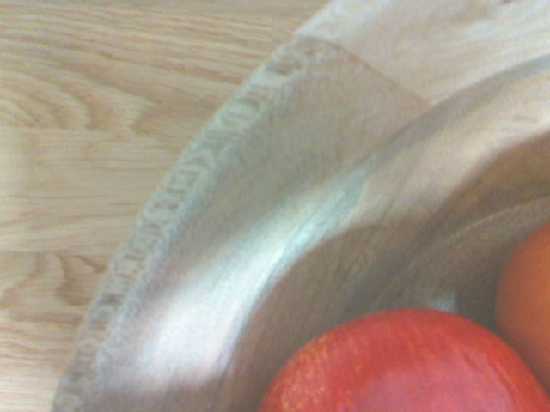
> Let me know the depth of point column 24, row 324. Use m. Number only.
0.219
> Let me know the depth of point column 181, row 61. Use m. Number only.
0.214
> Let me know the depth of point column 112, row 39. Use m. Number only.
0.213
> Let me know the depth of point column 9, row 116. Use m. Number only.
0.215
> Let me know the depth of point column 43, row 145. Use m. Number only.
0.216
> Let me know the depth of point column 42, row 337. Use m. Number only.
0.220
